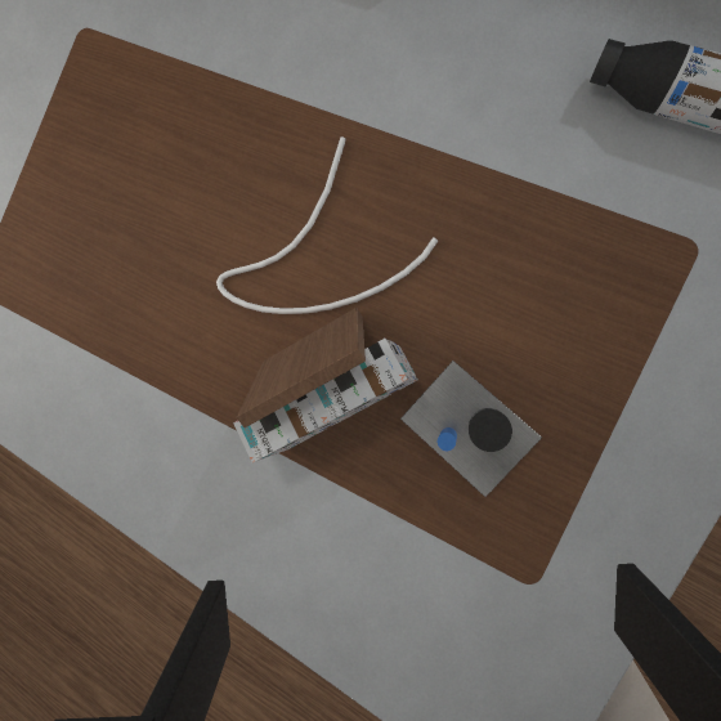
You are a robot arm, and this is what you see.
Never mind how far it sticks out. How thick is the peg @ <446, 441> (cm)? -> 1.4
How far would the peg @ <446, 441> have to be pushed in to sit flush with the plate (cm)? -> 4.2
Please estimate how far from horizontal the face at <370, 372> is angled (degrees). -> 0
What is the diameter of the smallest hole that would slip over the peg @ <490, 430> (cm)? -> 3.3
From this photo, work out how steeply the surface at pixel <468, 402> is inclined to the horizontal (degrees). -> 0
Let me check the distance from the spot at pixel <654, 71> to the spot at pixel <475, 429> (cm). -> 29.2
